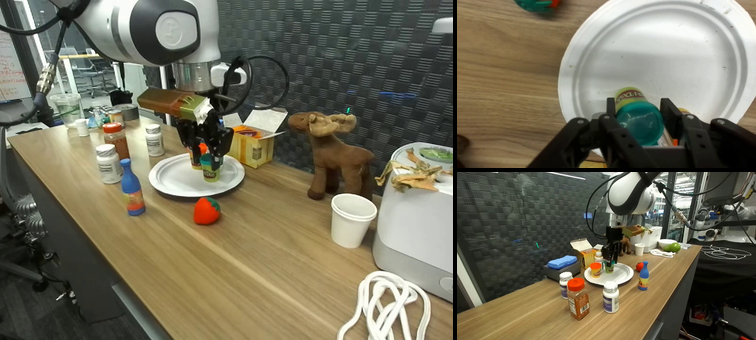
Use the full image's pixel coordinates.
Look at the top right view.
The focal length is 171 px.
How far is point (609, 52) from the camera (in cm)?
18.3
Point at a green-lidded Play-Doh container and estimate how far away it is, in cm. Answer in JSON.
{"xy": [640, 121], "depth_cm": 15.7}
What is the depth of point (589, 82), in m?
0.20
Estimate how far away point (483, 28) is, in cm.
17.2
